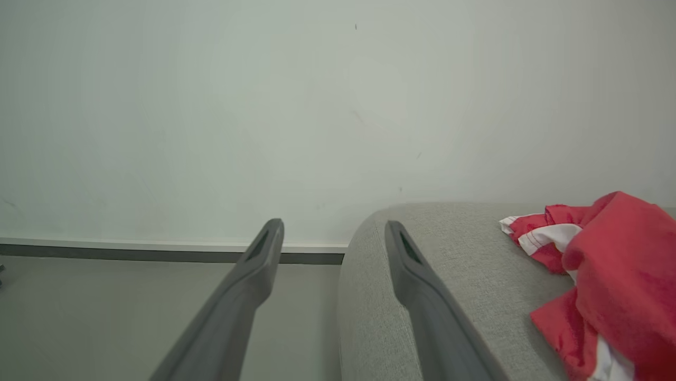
Along the camera's viewing axis, the spot at pixel column 297, row 246 is 73 cm out.
The spot at pixel column 183, row 261 sits 73 cm from the camera.
The distance of the spot at pixel column 294, row 248 from the spot at pixel column 329, row 333 is about 25 cm.
The spot at pixel column 373, row 139 appears at a camera distance of 59 cm.
The camera sees the spot at pixel column 147, row 362 at a depth of 48 cm.
Relative to the camera, the spot at pixel column 329, row 333 sits at a depth of 58 cm.
Comparing the spot at pixel column 294, row 248 with the spot at pixel column 202, row 117, the object at greater depth is the spot at pixel column 294, row 248.
